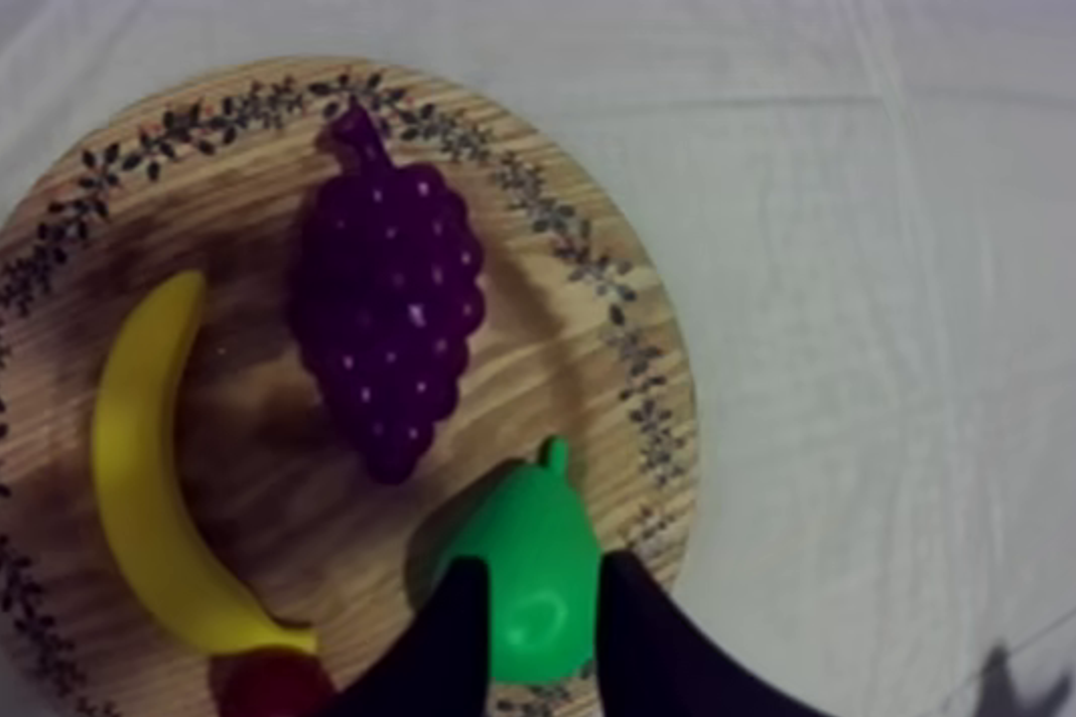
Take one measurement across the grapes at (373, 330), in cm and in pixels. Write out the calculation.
Physical size ≈ 10.6 cm
Edges: (343, 435), (423, 163)
Apparent size = √((423 - 343)² + (435 - 163)²) = 284 px
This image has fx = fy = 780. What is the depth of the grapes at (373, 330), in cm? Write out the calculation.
Depth = focal length × physical size / apparent size = 780 × 10.6 / 284 = 29.1 cm
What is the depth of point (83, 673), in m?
0.282
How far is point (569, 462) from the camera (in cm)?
33.3
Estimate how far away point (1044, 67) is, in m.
0.432
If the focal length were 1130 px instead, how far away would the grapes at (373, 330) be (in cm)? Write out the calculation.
Depth = focal length × physical size / apparent size = 1130 × 10.6 / 284 = 42.2 cm
